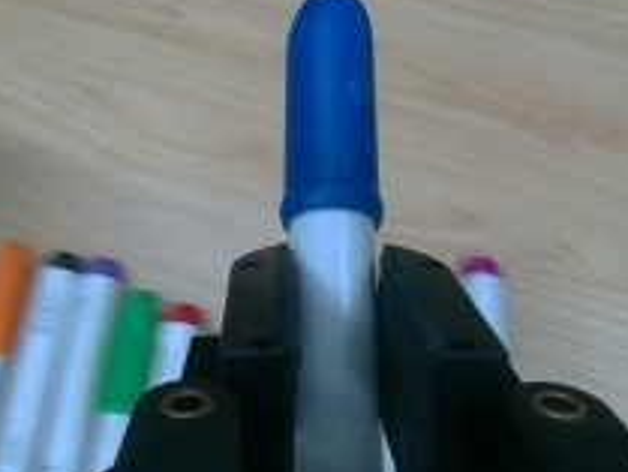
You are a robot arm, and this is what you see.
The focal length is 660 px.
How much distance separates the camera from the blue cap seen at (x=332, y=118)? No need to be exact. About 114 mm
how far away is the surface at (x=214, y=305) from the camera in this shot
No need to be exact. About 245 mm
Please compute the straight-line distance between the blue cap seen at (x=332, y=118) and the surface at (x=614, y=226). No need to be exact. About 184 mm
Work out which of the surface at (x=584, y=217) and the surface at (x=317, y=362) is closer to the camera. The surface at (x=317, y=362)
